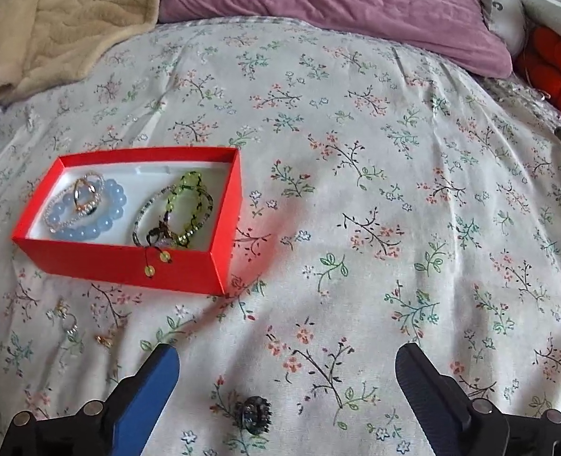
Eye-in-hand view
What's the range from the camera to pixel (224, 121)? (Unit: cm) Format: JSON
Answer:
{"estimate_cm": 31.2}
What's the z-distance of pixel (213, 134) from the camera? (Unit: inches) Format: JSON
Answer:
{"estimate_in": 11.8}
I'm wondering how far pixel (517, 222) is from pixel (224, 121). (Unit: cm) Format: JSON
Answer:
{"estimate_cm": 35.1}
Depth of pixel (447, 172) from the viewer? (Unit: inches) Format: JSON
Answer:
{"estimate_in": 10.9}
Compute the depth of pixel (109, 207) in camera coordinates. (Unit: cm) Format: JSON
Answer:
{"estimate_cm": 19.5}
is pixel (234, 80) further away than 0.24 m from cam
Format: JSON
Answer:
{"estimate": true}
